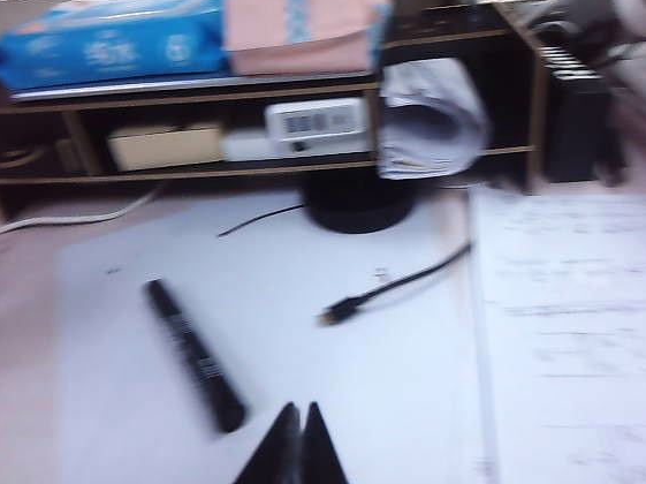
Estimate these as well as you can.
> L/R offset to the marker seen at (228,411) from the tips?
57 millimeters left, more or less.
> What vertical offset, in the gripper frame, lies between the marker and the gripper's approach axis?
I'd say 146 millimeters down.
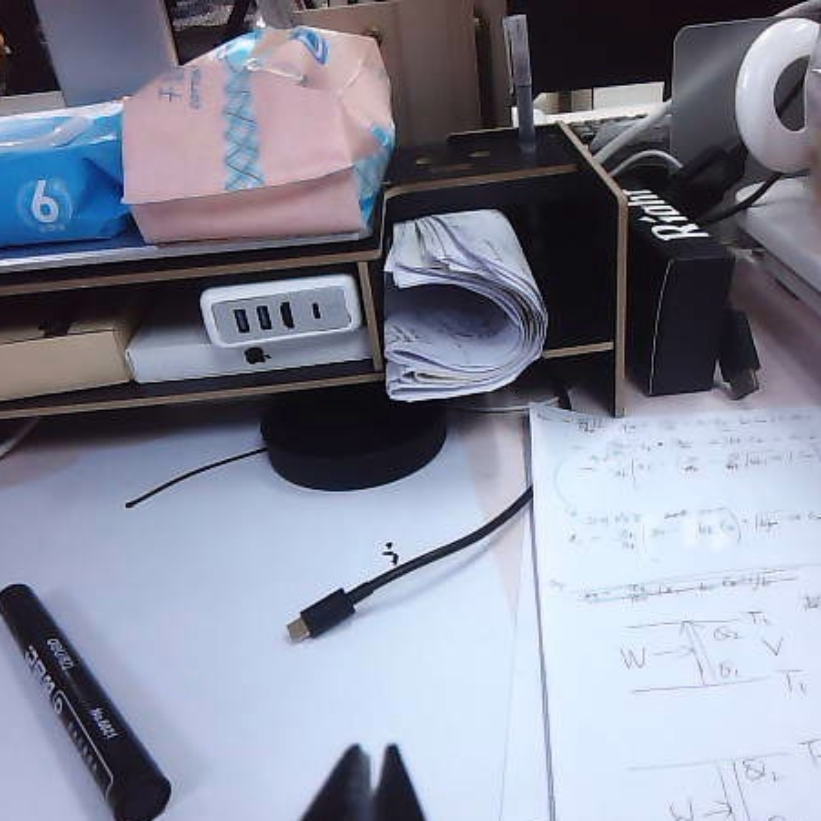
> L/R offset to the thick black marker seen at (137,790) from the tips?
92 millimeters left, more or less.
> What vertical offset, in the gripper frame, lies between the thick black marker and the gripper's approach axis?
I'd say 148 millimeters down.
